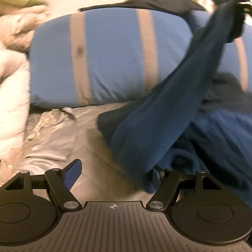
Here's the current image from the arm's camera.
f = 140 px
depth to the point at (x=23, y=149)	0.268 metres.
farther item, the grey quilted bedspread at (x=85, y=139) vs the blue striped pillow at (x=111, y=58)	The blue striped pillow.
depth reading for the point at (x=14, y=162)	0.227 metres.
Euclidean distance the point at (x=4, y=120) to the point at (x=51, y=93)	0.165 metres.
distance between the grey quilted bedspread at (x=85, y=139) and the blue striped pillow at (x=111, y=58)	0.234 metres.
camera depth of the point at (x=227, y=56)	0.374 metres.
